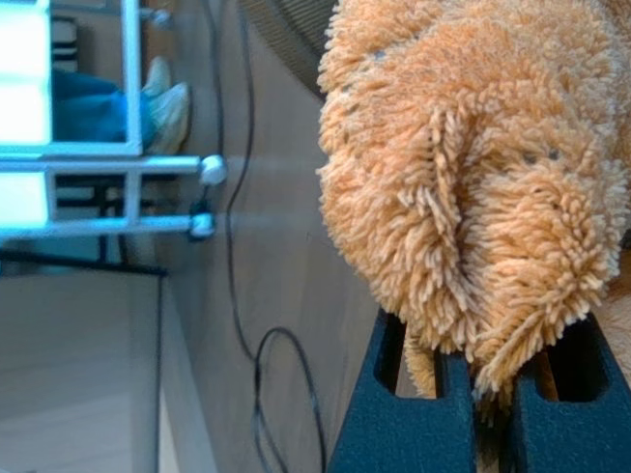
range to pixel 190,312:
1.6 metres
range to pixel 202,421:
1.5 metres
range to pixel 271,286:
1.0 metres
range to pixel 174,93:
1.5 metres
